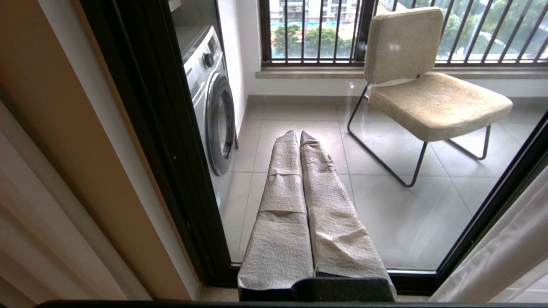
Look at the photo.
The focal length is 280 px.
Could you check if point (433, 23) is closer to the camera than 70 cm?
no
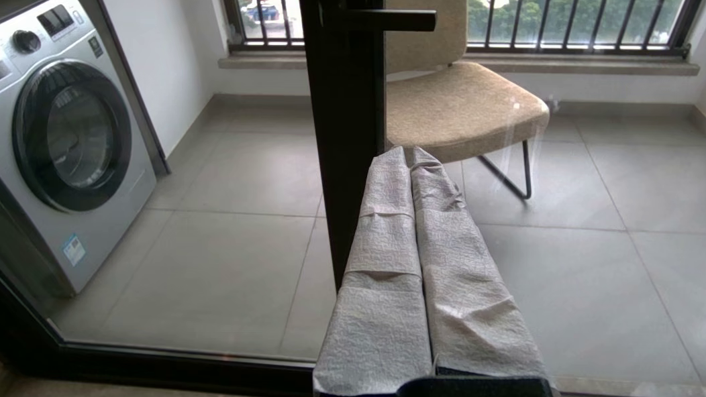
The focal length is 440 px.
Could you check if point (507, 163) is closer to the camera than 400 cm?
yes
